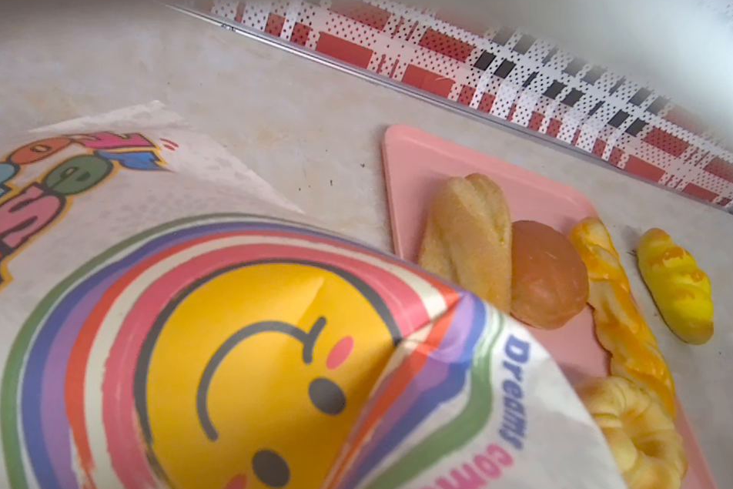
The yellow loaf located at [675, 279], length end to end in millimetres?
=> 122 mm.
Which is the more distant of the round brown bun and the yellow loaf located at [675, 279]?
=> The yellow loaf.
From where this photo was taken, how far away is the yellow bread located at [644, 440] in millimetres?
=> 369 mm.
